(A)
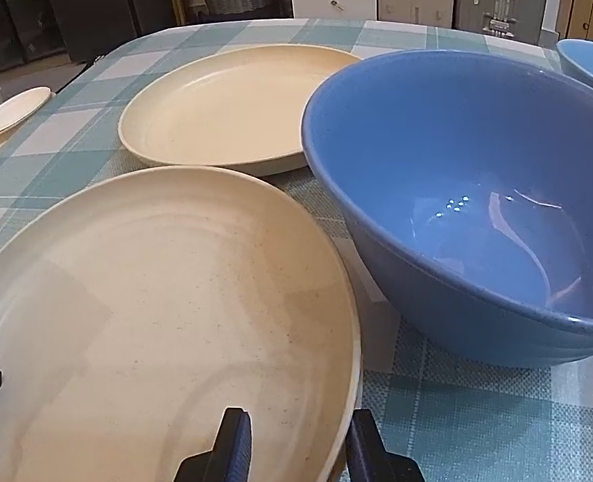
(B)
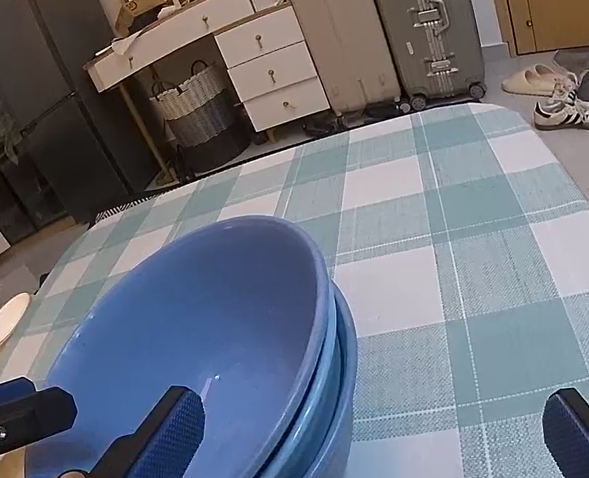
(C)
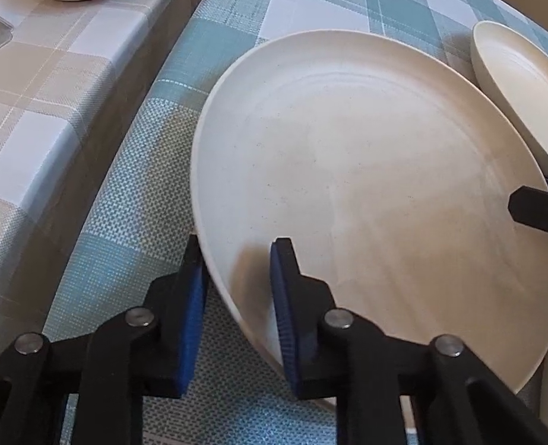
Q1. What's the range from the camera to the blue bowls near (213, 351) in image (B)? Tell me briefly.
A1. Estimated at 25.4 centimetres.

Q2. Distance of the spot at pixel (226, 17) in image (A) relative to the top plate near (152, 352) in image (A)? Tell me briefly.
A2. approx 207.5 centimetres

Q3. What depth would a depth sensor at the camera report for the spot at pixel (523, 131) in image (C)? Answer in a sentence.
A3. It's about 21.0 centimetres away.

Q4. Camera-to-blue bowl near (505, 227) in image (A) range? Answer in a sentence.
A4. It's 21.4 centimetres away.

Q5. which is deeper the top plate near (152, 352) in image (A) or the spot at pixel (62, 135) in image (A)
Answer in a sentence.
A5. The more distant is the spot at pixel (62, 135) in image (A).

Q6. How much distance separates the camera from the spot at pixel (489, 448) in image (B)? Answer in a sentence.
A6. The spot at pixel (489, 448) in image (B) sits about 18.9 centimetres away.

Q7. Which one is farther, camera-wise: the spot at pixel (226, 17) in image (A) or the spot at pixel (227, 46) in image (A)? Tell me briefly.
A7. Farther: the spot at pixel (226, 17) in image (A)

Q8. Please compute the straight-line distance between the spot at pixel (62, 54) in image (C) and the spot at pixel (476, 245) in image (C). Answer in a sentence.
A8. They're about 37.4 centimetres apart.

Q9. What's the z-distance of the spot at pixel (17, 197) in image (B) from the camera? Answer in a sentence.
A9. It's about 258.0 centimetres away.

